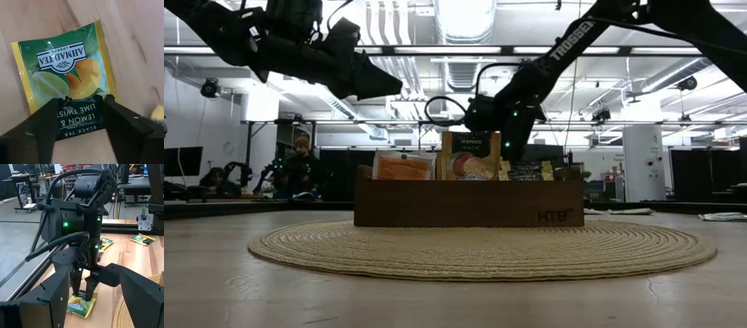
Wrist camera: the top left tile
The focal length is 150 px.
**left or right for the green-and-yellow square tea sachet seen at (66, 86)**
left

